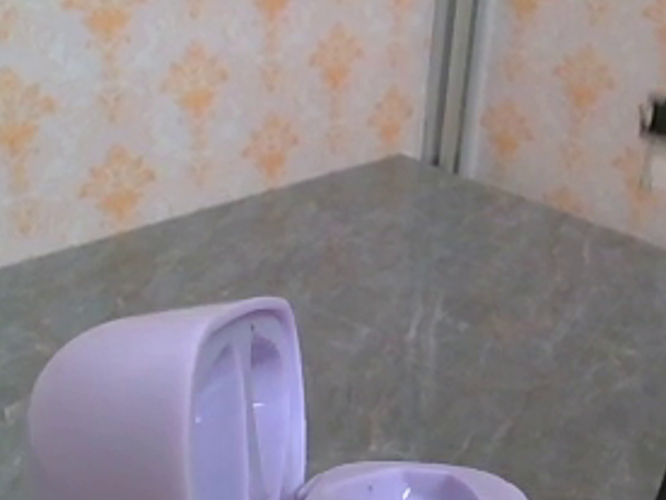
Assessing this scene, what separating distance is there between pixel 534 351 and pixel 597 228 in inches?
8.56

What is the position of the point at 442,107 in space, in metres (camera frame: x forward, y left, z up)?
(0.884, -0.102, 0.130)

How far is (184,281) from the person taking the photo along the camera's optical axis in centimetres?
62.1

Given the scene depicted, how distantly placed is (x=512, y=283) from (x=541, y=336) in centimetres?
7.4

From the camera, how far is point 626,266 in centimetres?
68.1

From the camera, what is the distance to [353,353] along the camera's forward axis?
1.791ft

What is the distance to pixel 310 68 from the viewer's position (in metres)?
0.773

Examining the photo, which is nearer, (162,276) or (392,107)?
(162,276)

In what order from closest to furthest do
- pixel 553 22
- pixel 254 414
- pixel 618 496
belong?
pixel 254 414 < pixel 618 496 < pixel 553 22

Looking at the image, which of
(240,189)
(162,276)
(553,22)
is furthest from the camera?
(553,22)

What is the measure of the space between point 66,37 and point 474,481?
0.580 m

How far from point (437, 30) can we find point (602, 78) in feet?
0.511

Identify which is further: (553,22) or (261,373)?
(553,22)

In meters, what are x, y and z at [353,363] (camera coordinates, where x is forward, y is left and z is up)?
(0.537, -0.012, -0.065)

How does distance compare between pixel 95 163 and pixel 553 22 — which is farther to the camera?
pixel 553 22

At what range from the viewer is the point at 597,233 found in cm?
73.7

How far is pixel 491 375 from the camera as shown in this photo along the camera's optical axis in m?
0.530

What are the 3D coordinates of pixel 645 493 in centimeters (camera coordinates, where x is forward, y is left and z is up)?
(43.7, -14.9, -11.6)

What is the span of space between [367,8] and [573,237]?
255 millimetres

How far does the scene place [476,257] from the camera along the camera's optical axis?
67.9 cm

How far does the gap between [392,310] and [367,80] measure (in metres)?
0.293

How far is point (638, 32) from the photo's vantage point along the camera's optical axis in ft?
2.485

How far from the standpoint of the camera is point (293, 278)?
630mm
